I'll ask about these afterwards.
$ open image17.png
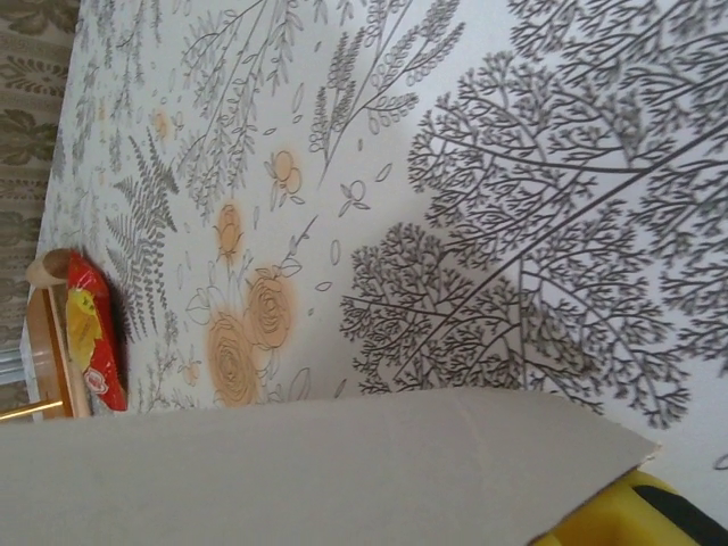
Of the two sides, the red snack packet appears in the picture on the left.
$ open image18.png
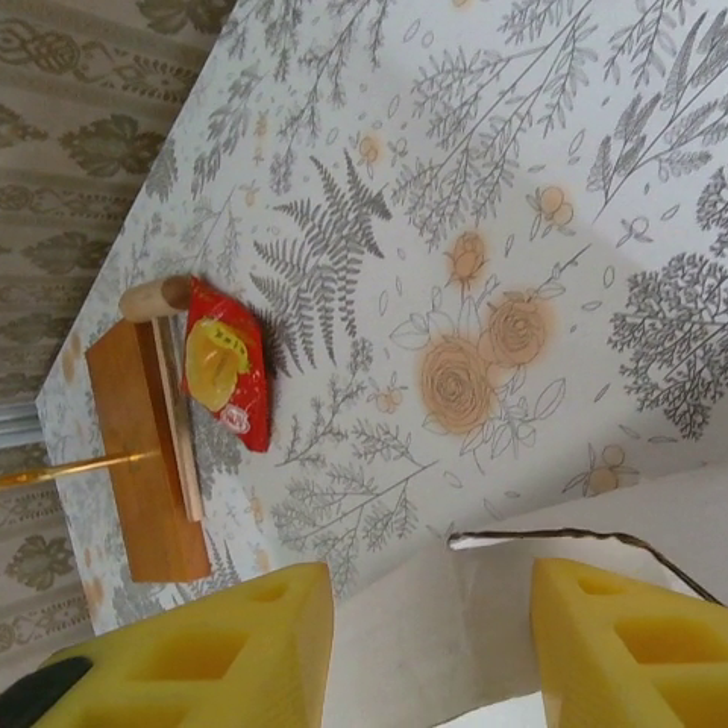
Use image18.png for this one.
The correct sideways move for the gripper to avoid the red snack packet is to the right.
